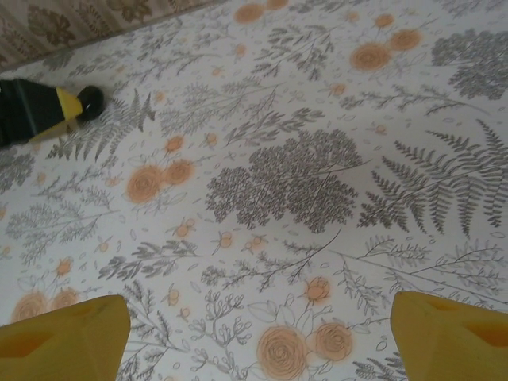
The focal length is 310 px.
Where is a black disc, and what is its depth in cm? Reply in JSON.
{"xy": [90, 97], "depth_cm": 39.0}
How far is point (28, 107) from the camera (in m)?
0.32
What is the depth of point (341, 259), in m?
0.26
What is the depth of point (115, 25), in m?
0.50
